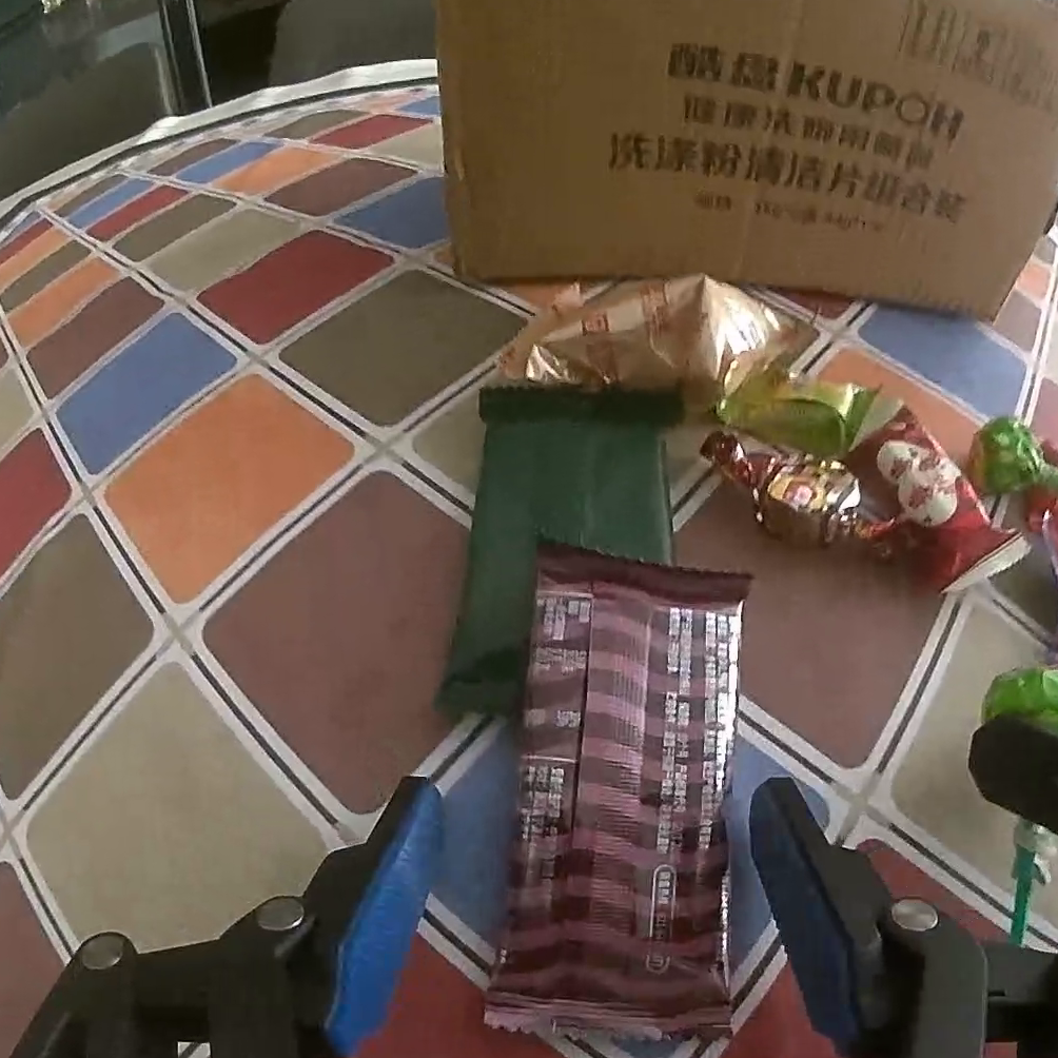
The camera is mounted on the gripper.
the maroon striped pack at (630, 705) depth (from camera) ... 12.0 cm
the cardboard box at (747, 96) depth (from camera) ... 14.5 cm
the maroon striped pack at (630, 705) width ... 3.8 cm
